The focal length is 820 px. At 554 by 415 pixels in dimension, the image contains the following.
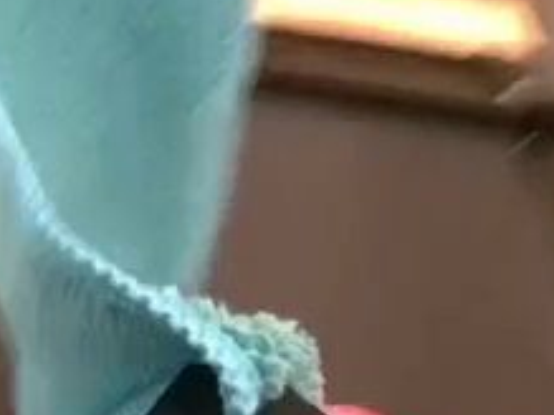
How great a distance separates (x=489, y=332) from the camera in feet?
1.719

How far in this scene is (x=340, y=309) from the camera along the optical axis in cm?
50.6

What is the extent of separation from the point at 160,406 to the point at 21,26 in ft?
0.280

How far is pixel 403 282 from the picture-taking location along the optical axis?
0.536m

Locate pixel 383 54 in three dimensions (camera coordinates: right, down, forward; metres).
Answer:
(0.081, -0.121, 0.685)

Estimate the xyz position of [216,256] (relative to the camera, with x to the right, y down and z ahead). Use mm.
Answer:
(-39, 31, 510)

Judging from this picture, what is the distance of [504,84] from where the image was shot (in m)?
0.689

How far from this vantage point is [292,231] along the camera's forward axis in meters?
0.542

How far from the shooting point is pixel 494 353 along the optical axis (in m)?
0.514

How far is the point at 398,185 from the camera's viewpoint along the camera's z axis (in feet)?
1.969

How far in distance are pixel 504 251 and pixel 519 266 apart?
0.047ft

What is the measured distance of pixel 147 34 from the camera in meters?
0.146

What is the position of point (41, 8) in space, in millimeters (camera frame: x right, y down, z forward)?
(-42, -36, 144)

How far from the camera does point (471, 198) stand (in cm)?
61.1

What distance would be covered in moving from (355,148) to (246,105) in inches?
3.40

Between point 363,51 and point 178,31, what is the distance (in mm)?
550
